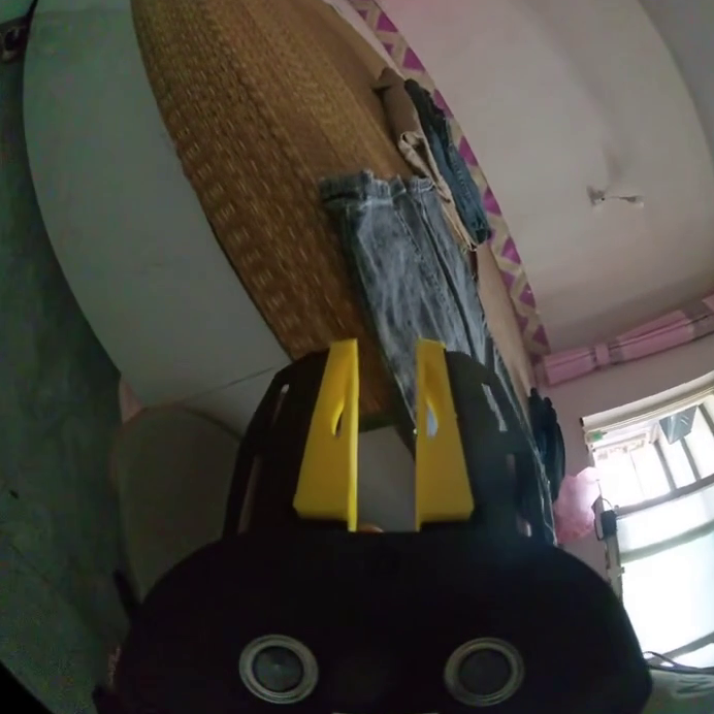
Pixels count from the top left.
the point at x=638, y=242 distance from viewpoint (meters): 1.45
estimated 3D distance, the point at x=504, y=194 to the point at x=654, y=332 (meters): 1.63
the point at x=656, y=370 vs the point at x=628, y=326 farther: point at x=628, y=326
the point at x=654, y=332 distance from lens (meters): 1.50
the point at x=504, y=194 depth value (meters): 1.70
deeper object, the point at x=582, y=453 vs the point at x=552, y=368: point at x=552, y=368
